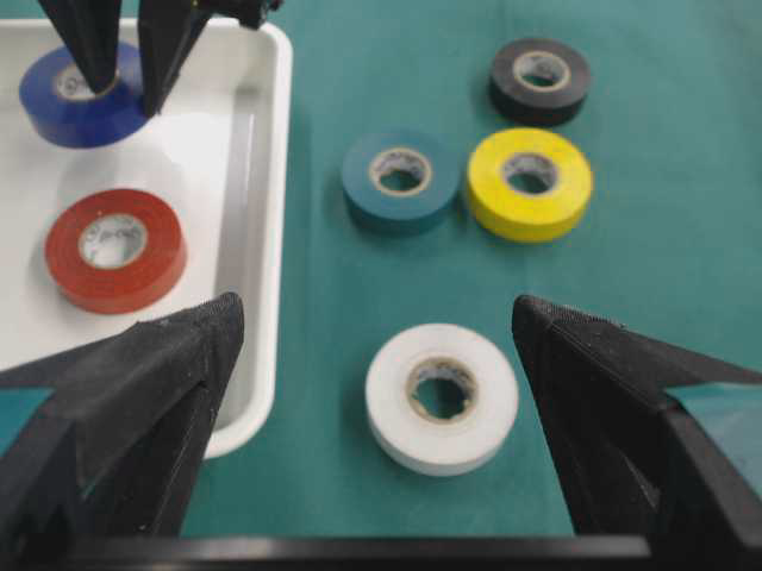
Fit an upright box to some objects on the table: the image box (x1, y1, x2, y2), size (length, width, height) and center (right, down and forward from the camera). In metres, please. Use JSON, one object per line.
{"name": "yellow tape roll", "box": [468, 128, 593, 243], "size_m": [0.075, 0.073, 0.021], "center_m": [0.090, -0.060, 0.473]}
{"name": "black tape roll", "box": [491, 38, 591, 126], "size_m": [0.068, 0.063, 0.021], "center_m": [0.107, -0.137, 0.523]}

